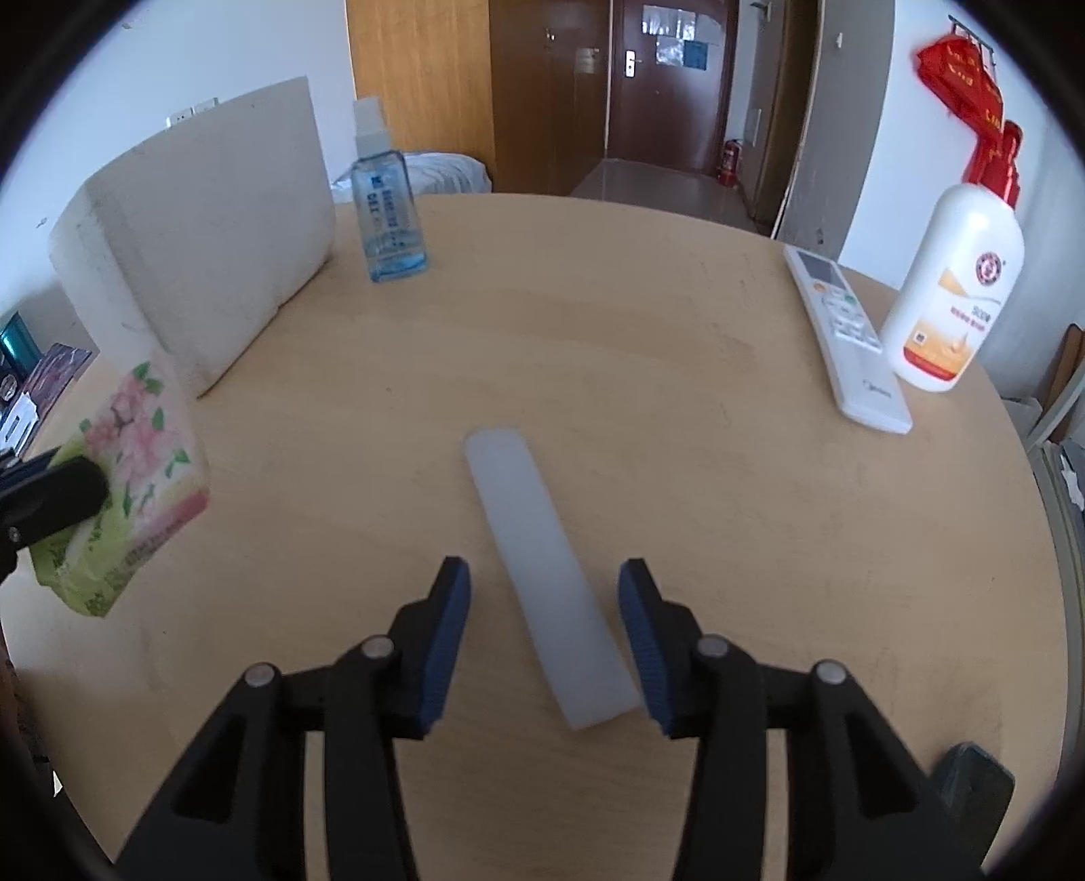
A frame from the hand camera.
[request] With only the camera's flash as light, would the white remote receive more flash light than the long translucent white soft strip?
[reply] no
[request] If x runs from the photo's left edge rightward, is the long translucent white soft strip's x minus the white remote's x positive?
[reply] no
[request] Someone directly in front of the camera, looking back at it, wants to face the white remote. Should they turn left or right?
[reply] left
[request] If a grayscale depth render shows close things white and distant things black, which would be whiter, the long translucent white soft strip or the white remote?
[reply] the long translucent white soft strip
